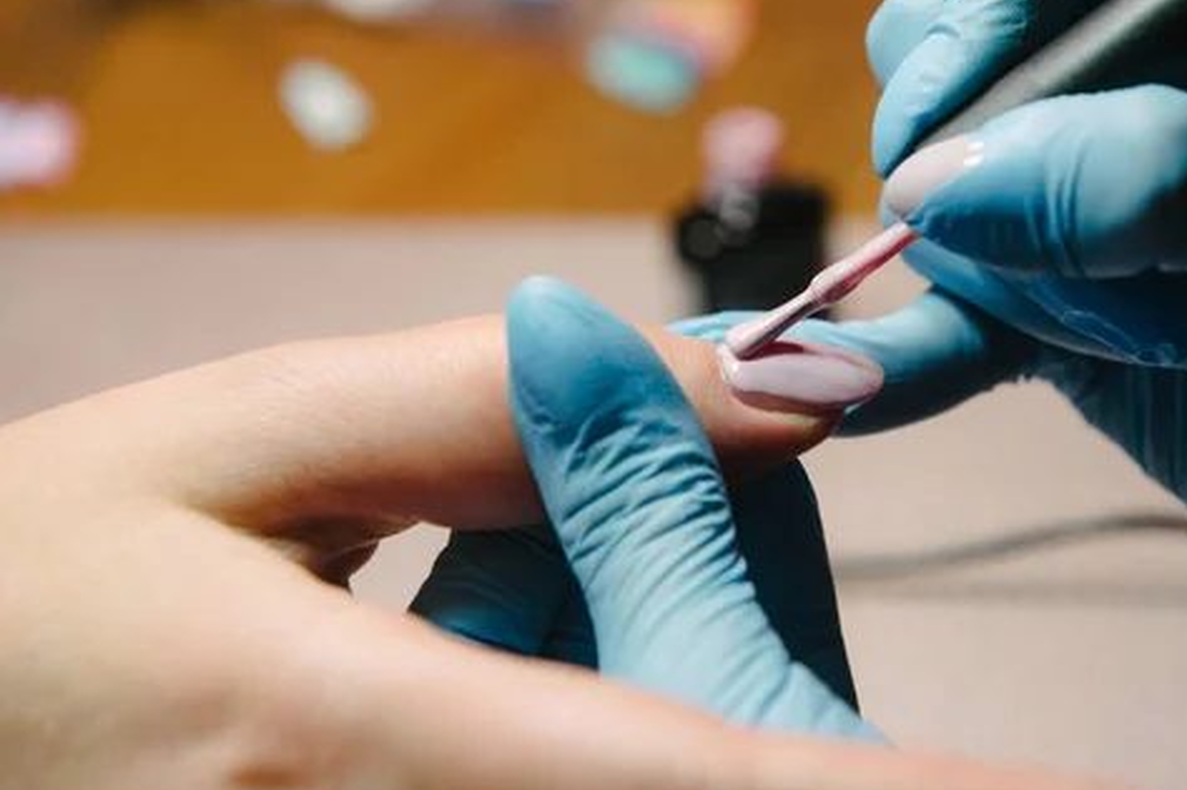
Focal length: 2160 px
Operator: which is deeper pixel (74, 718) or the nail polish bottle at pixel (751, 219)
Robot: The nail polish bottle at pixel (751, 219)
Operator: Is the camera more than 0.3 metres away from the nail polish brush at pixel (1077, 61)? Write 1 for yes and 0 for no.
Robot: 0
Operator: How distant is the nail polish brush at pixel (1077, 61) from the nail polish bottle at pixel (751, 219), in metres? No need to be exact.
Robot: About 0.12 metres
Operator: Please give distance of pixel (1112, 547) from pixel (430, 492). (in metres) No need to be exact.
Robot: About 0.13 metres
